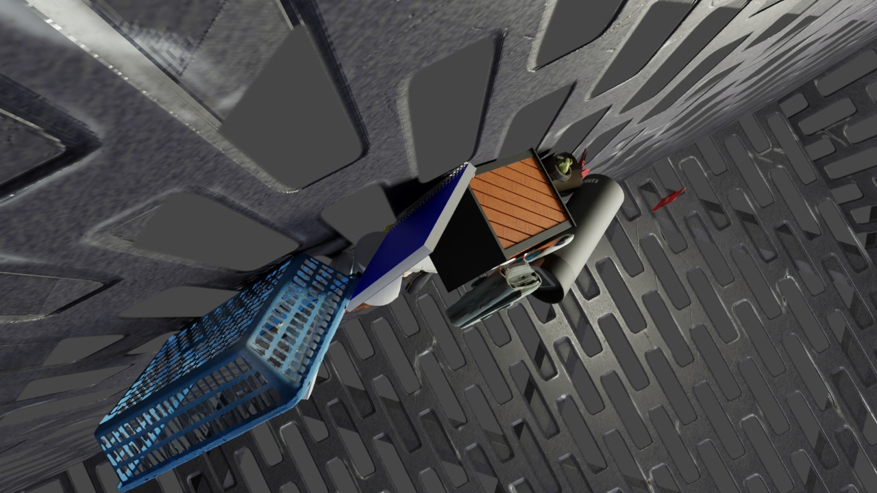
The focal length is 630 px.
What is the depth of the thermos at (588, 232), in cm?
107.1
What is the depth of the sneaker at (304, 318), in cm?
99.8
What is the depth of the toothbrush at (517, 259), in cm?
98.4
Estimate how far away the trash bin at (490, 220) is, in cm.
96.1
